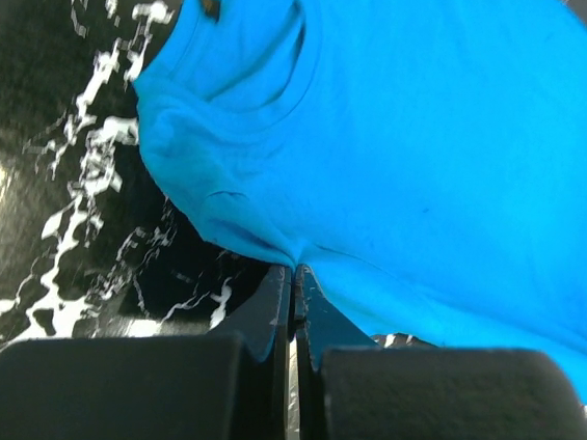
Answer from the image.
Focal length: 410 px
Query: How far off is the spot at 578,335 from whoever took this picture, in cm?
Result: It's roughly 46.8 centimetres from the lens.
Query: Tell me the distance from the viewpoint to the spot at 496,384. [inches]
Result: The depth is 1.2 inches.
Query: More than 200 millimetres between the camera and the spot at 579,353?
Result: Yes.
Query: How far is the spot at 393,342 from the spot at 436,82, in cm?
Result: The distance is about 23.4 centimetres.
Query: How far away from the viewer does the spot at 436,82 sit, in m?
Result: The camera is 0.360 metres from the spot at 436,82.
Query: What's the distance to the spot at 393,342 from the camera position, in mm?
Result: 346 millimetres, roughly.
